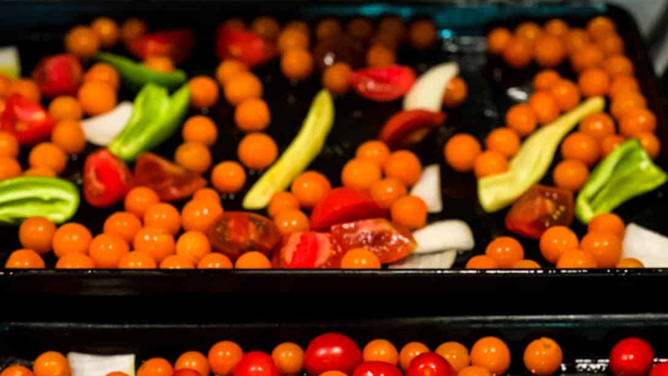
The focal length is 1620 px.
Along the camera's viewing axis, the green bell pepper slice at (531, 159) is 90.8 cm out.
